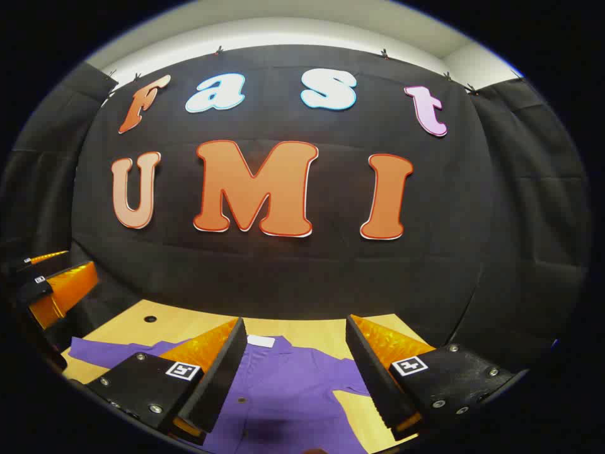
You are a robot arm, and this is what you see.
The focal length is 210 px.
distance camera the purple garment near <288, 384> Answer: Around 13.3 in
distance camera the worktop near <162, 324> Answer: Around 20.1 in
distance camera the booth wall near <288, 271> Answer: Around 24.5 in
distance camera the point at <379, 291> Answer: Around 26.9 in
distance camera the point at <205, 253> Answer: Around 22.8 in
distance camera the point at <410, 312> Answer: Around 28.7 in
